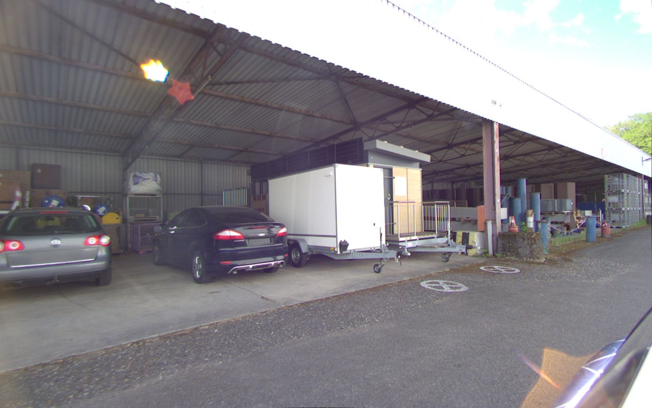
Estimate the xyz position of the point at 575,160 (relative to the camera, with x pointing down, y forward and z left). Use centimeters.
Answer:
(-331, 2969, -2232)

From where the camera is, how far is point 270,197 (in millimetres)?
9776

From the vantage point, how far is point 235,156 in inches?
753

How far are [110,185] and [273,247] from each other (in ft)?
43.2

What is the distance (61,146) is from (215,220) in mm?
12757

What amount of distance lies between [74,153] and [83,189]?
1.60m

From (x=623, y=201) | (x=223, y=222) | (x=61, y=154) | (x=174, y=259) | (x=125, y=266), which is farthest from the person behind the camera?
(x=623, y=201)

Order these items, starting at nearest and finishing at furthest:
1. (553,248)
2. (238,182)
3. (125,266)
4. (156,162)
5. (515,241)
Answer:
(125,266) → (515,241) → (553,248) → (156,162) → (238,182)

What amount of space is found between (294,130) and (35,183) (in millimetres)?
10593

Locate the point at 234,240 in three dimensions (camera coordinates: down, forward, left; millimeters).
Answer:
(712, 6126, 1583)

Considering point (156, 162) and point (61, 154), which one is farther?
point (156, 162)

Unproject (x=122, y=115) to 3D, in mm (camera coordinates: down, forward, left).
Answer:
(-2904, 12088, 7147)

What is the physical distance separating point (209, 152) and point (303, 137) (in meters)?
5.32

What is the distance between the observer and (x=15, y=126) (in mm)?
12285

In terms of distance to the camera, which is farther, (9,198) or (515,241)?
(9,198)

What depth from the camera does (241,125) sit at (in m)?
14.0

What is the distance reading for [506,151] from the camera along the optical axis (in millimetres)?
23307

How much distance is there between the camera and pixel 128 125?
13.0m

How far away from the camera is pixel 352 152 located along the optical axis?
390 inches

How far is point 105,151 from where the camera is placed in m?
15.8

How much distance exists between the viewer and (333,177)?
7.56 m

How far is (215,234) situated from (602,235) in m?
18.2

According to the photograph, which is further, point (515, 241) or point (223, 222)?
point (515, 241)
